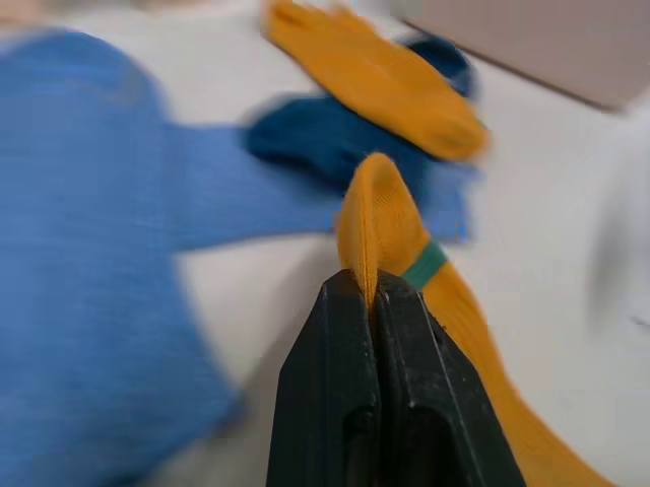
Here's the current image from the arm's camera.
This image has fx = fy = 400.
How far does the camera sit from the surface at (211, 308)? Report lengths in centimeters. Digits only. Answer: 13.1
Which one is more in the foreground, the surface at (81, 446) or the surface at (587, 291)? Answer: surface at (81, 446)
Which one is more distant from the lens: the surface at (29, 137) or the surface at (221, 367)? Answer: surface at (29, 137)
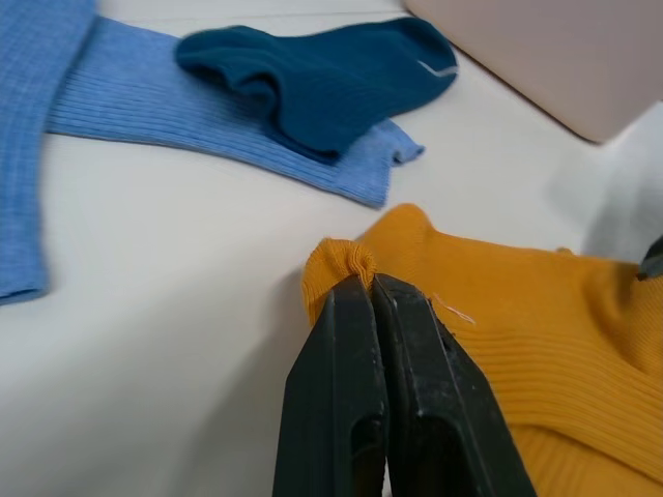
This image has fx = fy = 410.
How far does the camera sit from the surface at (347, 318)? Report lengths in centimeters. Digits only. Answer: 7.2
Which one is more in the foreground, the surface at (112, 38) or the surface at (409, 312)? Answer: surface at (409, 312)
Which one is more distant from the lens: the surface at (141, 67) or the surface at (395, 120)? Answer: surface at (395, 120)
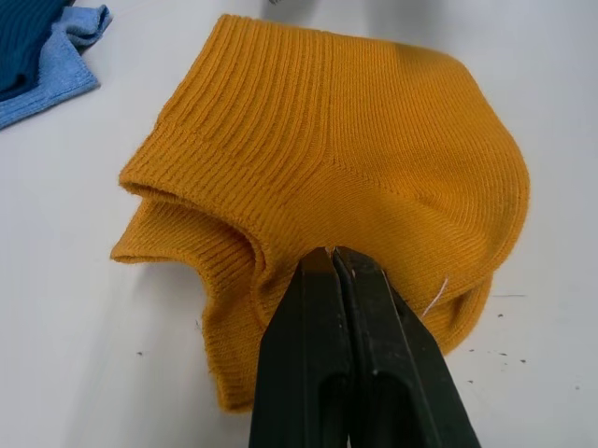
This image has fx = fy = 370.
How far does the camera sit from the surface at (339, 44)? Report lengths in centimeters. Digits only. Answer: 13.0
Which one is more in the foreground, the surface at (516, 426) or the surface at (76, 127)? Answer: surface at (516, 426)
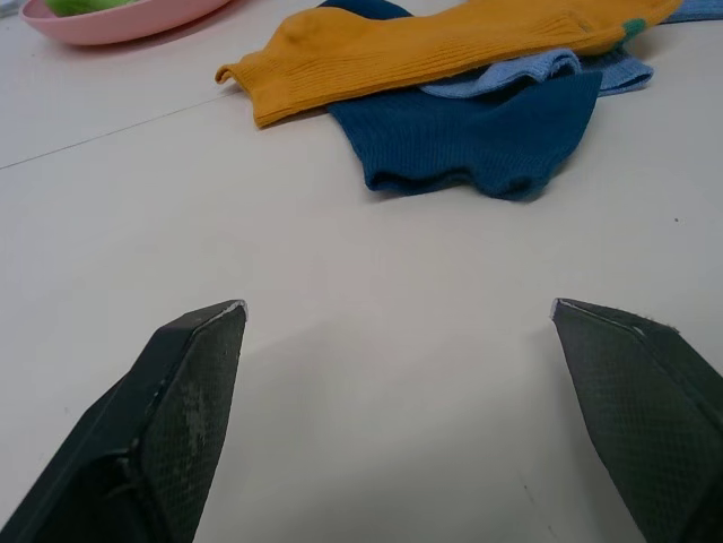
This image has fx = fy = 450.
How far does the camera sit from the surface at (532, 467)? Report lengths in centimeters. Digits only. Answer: 9.3
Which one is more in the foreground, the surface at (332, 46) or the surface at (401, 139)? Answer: surface at (401, 139)
